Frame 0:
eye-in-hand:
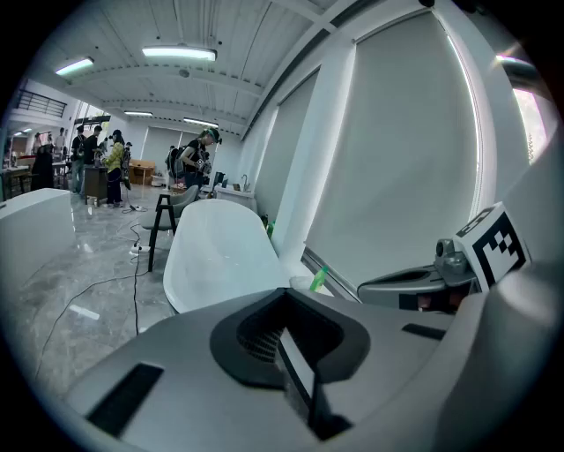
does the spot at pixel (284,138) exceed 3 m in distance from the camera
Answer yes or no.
No.
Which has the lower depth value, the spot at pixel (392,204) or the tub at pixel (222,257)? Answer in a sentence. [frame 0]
That would be the spot at pixel (392,204).
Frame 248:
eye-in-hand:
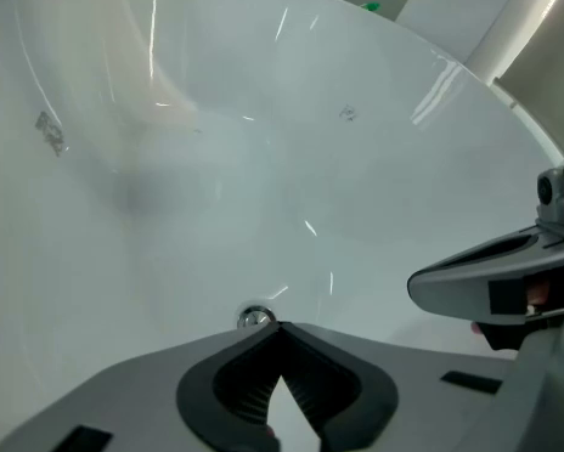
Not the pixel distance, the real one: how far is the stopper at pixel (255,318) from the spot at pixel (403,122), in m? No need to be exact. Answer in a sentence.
It comes to 0.4 m.
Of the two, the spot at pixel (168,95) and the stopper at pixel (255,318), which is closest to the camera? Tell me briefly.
Should be the stopper at pixel (255,318).
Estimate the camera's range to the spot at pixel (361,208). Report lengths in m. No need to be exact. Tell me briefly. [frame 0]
0.6 m.
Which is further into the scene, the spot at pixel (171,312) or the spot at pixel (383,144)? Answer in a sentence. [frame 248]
The spot at pixel (383,144) is further.
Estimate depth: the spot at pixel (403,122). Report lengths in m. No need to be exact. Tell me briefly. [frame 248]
Looks like 0.3 m.
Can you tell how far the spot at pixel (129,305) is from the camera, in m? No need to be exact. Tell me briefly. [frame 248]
About 0.2 m.
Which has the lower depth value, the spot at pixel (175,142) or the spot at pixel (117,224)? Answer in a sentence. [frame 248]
It looks like the spot at pixel (117,224) is nearer.
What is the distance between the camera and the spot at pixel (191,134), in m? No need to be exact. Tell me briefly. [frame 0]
Around 3.6 m.
